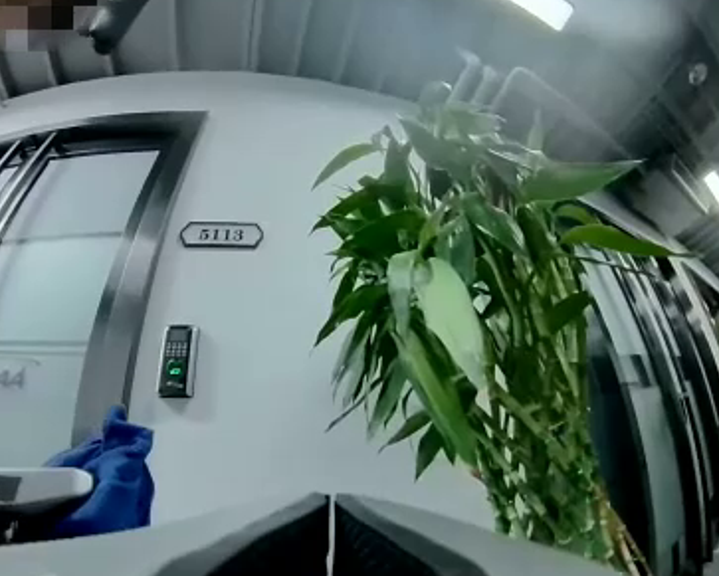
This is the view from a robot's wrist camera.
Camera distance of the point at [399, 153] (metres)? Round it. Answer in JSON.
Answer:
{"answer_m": 0.48}
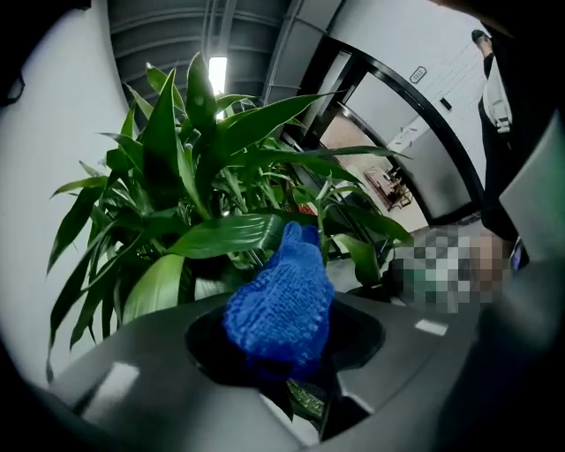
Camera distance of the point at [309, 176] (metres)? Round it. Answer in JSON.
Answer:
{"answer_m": 2.34}
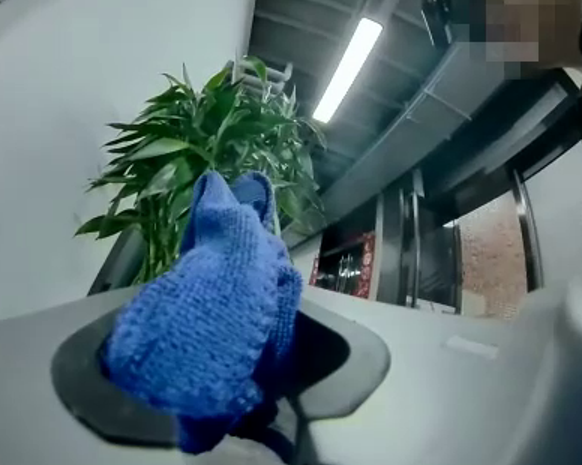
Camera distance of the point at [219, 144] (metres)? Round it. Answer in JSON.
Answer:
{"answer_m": 0.53}
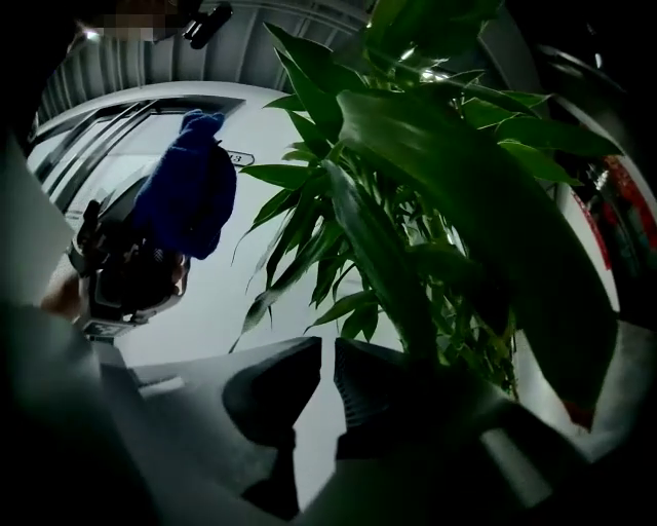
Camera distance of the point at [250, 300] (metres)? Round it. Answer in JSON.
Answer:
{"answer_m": 0.42}
